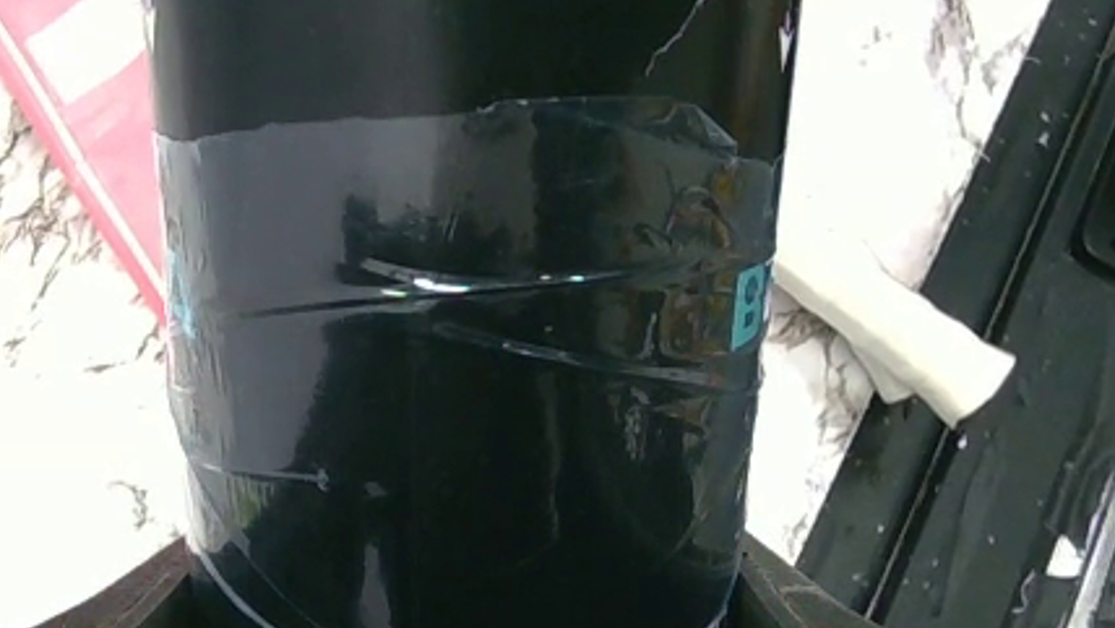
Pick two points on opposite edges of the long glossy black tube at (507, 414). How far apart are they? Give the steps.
True size: about 5.9 cm
Edges: (178, 414), (751, 414)
Apparent size = 751 - 178 = 573 px
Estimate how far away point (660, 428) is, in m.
0.096
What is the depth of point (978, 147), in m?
0.419
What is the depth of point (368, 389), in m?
0.090
